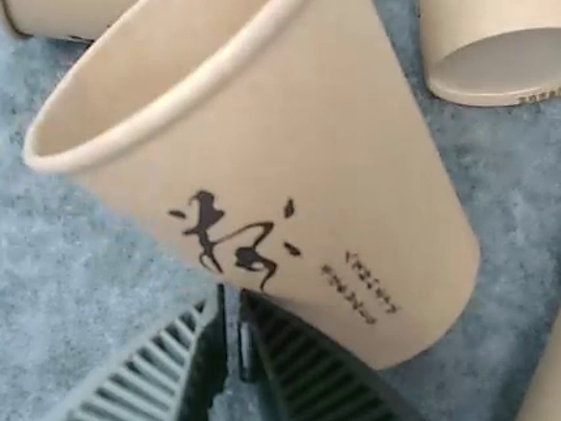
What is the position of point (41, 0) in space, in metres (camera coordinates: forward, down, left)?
(0.140, -0.049, 0.055)

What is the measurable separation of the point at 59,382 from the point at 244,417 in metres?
0.047

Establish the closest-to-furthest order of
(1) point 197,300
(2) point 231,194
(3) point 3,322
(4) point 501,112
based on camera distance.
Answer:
(2) point 231,194
(1) point 197,300
(3) point 3,322
(4) point 501,112

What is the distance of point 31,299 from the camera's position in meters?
0.154

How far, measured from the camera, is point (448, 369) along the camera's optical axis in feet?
0.526

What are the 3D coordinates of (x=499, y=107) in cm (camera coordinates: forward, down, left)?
(19.1, -3.3, -7.1)

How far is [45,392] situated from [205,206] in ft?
0.277

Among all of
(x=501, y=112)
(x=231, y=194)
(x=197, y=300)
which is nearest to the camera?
(x=231, y=194)

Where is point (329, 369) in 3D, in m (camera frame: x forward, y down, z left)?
(0.099, 0.027, -0.008)

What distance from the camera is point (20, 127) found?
0.558 feet

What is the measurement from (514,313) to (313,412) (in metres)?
0.100

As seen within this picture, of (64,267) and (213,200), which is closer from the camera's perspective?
(213,200)

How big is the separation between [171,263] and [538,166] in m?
0.117

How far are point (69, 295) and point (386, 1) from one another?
0.138 m

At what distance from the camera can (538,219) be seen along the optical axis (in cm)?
17.9

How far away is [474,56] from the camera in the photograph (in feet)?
0.553

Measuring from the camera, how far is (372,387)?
0.307 feet

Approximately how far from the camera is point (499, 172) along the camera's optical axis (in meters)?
0.183

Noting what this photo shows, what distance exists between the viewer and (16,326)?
15.1 cm

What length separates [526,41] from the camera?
6.23 inches

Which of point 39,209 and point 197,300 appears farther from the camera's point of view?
point 39,209

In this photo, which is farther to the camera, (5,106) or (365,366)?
(5,106)

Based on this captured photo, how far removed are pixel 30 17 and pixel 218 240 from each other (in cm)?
8.3
